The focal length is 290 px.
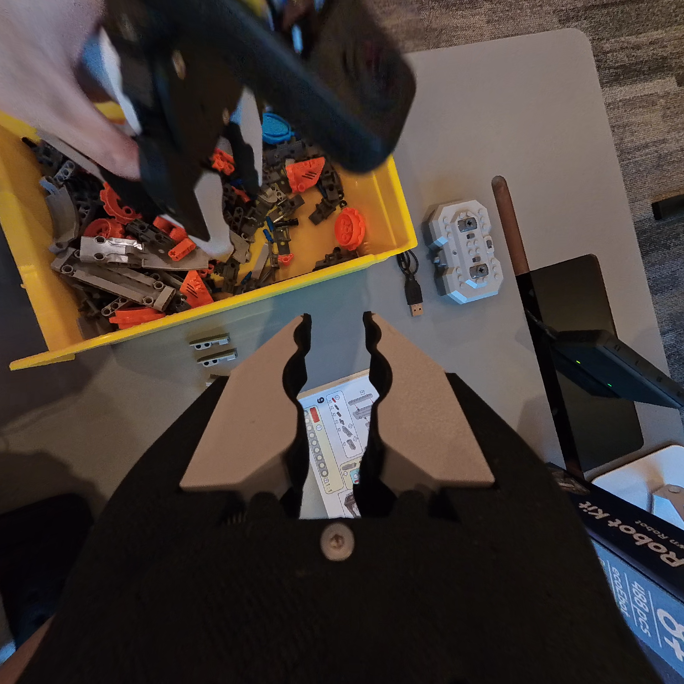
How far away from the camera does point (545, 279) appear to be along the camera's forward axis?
13.59 inches

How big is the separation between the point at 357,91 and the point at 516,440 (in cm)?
11.9

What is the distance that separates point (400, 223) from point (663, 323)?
1677 mm

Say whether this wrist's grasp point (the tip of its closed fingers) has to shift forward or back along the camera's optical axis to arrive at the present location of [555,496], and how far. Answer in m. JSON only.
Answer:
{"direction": "back", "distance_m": 0.093}

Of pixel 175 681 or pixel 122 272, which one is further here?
pixel 122 272

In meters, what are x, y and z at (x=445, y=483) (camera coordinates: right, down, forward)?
(0.023, 0.031, 0.063)

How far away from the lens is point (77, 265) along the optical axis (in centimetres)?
23.8

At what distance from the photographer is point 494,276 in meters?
0.299

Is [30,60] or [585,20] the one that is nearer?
[30,60]

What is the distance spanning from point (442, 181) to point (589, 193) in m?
0.194

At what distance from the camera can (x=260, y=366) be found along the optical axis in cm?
9.8

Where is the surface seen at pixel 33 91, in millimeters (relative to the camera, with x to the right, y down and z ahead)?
(-122, -99, 114)

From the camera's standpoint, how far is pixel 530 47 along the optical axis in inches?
13.37

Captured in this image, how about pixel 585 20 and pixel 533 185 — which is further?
pixel 585 20

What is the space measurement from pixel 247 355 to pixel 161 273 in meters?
0.107

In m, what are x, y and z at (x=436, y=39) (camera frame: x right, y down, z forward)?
(0.352, -1.132, 1.073)

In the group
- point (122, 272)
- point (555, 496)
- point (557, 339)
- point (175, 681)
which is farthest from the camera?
point (557, 339)

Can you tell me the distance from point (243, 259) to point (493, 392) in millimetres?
312

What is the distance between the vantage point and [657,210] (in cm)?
120.6

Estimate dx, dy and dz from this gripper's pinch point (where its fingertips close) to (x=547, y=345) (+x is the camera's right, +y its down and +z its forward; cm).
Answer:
(25.0, 1.8, 19.4)

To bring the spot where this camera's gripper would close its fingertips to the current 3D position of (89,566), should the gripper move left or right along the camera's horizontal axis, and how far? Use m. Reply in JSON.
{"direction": "left", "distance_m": 0.043}

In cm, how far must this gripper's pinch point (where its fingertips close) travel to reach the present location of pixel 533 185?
34.5

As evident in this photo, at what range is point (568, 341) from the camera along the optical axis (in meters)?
0.320

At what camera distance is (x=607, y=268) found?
1.175ft

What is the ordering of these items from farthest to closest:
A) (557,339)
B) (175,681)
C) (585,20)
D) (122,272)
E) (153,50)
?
1. (585,20)
2. (557,339)
3. (122,272)
4. (153,50)
5. (175,681)

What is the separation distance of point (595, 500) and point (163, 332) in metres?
0.439

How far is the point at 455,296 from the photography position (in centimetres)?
29.9
